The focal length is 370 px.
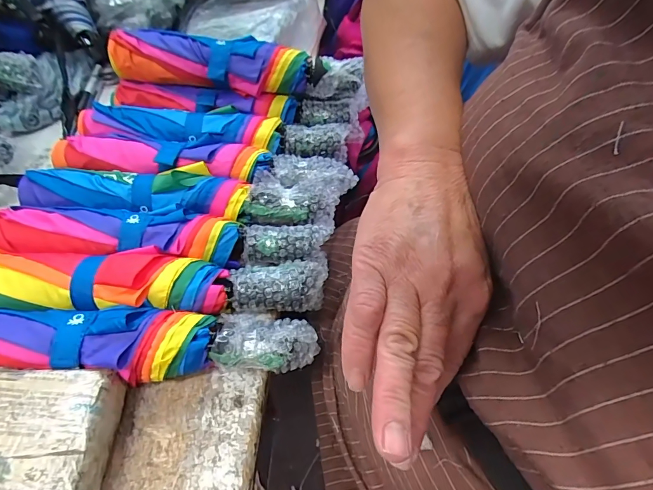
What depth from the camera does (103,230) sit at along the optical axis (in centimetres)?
35.9

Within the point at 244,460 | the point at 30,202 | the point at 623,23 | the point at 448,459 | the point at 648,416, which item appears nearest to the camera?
the point at 648,416

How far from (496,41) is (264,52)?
11.35 inches

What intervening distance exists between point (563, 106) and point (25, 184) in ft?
1.56

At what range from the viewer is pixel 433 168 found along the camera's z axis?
0.677 ft

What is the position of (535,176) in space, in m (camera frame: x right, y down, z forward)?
(0.087, -0.029, 0.154)

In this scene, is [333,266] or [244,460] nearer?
[244,460]

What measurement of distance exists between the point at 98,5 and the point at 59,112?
0.18m

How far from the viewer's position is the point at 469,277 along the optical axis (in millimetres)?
179

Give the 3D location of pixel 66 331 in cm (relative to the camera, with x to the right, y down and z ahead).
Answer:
(-20.7, 6.9, 29.9)

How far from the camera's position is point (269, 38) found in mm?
577

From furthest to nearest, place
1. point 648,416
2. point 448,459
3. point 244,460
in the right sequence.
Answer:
point 244,460 → point 448,459 → point 648,416

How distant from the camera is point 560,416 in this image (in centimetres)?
15.1

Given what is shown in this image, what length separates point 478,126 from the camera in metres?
0.20

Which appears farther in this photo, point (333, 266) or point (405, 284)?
point (333, 266)

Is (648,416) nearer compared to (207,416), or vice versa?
(648,416)

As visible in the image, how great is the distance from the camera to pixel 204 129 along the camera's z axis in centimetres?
44.5

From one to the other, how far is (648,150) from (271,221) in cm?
32.3

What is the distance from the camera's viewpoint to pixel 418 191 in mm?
201

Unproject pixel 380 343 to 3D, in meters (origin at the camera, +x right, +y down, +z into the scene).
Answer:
(0.025, 0.045, 0.170)

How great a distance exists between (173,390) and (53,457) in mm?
90

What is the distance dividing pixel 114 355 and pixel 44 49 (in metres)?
0.51

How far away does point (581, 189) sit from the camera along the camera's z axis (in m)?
0.13
